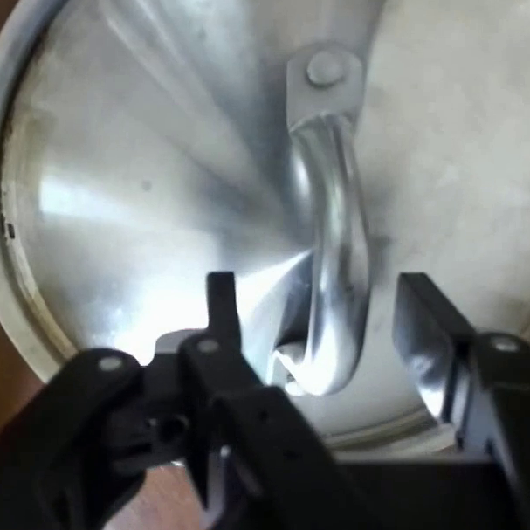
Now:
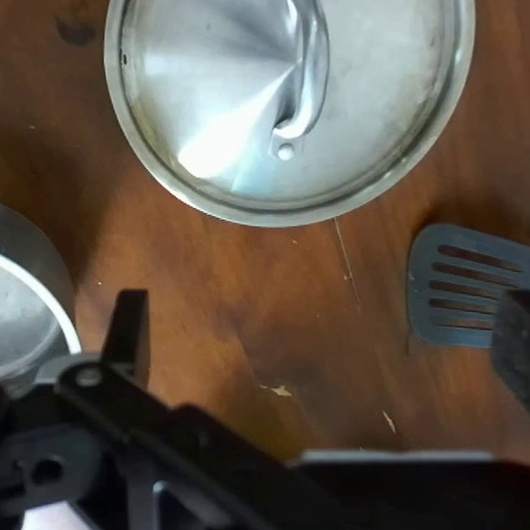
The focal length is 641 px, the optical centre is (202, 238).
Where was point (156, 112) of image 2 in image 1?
[70, 311]
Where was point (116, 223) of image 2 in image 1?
hidden
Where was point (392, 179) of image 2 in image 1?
hidden
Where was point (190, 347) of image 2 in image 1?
out of view
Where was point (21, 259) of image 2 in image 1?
out of view
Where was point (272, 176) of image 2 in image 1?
hidden
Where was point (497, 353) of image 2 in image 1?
on the gripper
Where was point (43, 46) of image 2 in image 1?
out of view
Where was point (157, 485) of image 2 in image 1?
on the gripper
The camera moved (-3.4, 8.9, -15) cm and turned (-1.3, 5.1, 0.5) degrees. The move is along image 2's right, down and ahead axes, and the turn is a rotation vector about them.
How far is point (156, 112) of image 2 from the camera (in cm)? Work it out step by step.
Same point in image 1: (70, 311)
Lens distortion: small
Corrected for the turn = (70, 311) rotated by (1.3, -5.1, -0.5) degrees = (10, 299)
Parallax in y = 299 - 112 = 187 px
Pixels from centre = 299 - 238 = 61 px
Depth = (focal length · move down - pixels from centre · move ahead) / parallax = (641 · 8.9 - 61 · (-15)) / 187 = (5704.9 - (-915)) / 187 = 6619.9 / 187 = 35.4 cm
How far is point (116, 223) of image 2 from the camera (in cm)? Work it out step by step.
Same point in image 1: hidden, so can't triangulate
Estimated depth ≈ 38.0 cm
